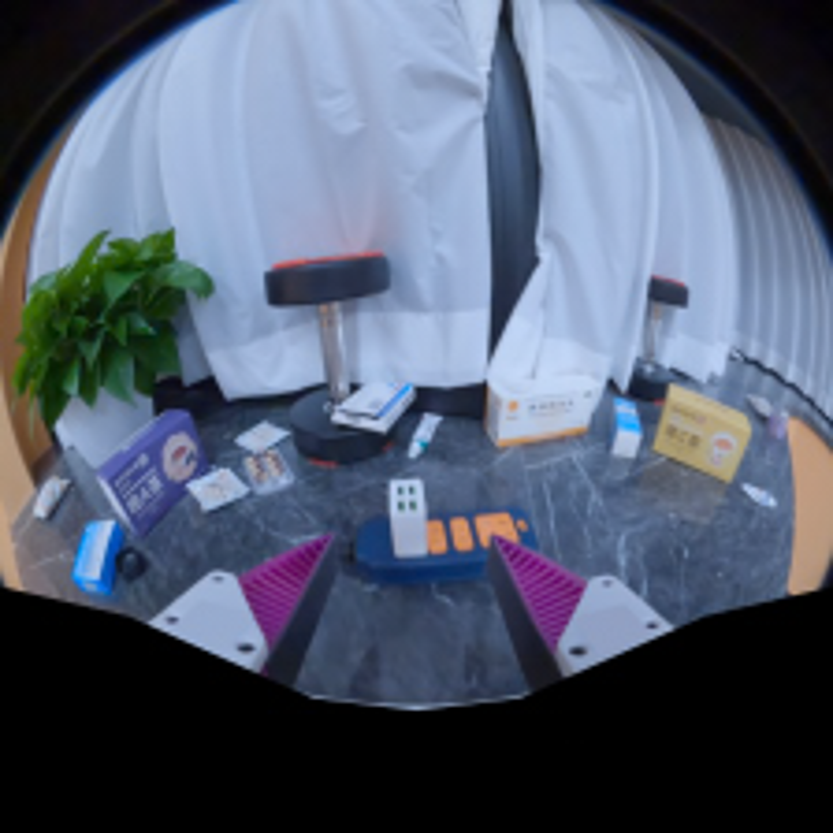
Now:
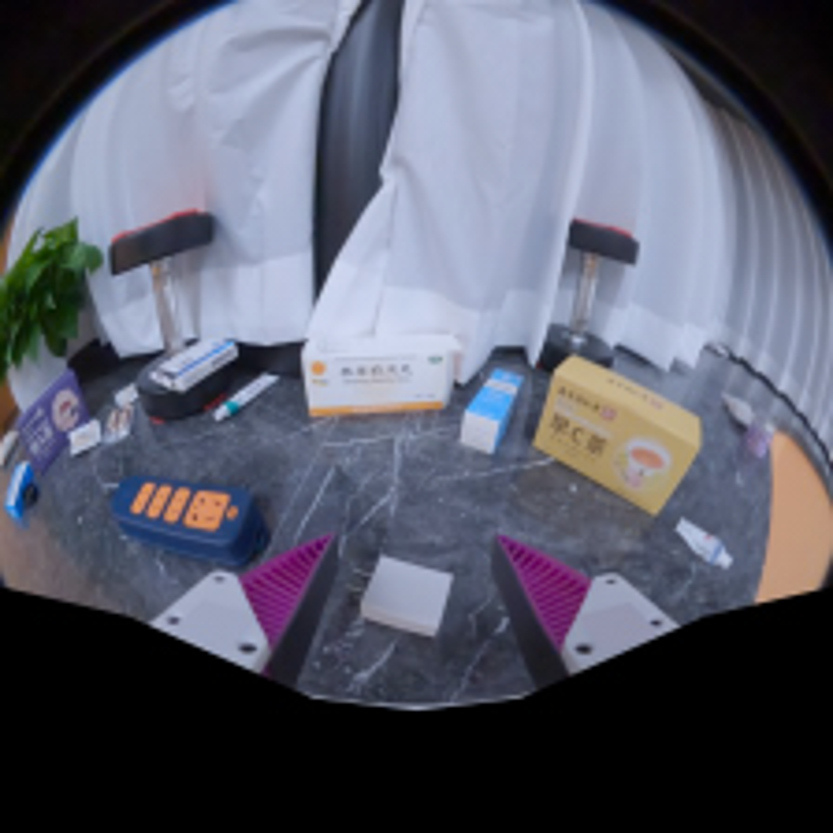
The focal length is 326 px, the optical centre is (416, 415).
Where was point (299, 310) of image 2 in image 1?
[480, 357]
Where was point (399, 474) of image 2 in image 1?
[590, 479]
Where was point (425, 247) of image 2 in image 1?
[573, 307]
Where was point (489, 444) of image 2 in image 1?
[632, 451]
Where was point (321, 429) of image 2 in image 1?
[514, 456]
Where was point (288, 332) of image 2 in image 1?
[469, 376]
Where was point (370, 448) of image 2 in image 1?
[559, 465]
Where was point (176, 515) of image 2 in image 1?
[468, 541]
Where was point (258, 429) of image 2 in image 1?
[458, 462]
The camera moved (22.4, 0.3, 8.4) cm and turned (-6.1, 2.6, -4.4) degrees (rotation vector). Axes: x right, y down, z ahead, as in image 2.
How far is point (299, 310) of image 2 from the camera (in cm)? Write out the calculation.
In image 1: (480, 357)
Lens distortion: too large to triangulate
Estimated depth ~ 37.0 cm
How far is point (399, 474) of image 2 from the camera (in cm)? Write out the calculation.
In image 1: (590, 479)
Lens distortion: too large to triangulate
Estimated depth ~ 31.7 cm
